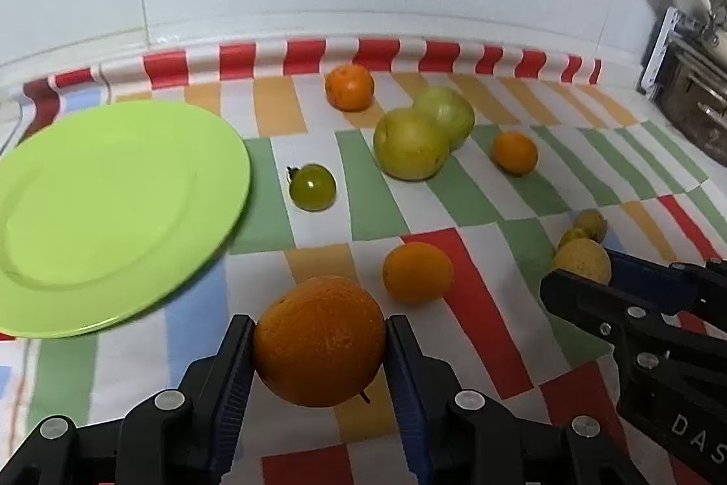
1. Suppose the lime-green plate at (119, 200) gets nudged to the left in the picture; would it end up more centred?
no
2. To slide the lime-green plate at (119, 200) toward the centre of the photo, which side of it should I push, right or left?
left
